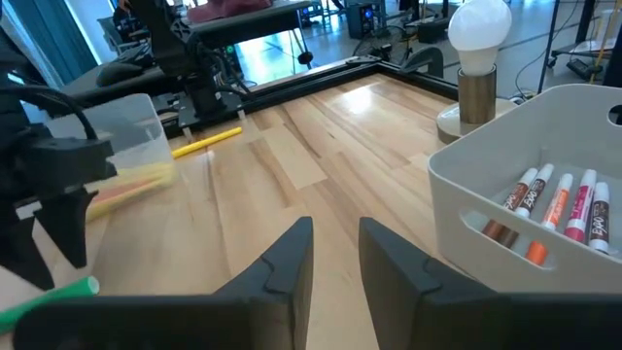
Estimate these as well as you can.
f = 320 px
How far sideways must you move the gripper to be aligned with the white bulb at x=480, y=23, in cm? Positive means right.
16.1
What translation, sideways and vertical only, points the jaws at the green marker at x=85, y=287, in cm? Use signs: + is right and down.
(-21.1, 13.6)
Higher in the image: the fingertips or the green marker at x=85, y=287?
the fingertips
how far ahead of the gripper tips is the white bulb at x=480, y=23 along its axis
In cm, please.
25.2
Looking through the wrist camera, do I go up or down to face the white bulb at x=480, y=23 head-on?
up
